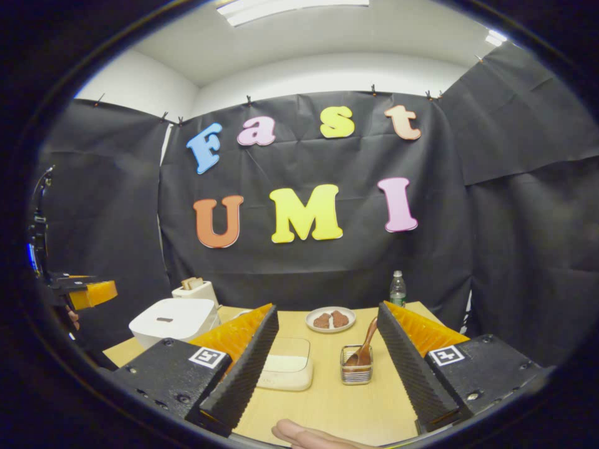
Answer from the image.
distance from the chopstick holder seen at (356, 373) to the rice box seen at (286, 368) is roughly 187 mm
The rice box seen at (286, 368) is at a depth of 390 mm.
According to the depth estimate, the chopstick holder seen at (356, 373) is 305 mm from the camera.
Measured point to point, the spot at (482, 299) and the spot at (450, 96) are 1332 mm apart.
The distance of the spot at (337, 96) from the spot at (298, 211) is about 831 mm.
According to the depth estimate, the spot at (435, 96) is 846 mm from the camera.
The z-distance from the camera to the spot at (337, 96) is 960 mm.
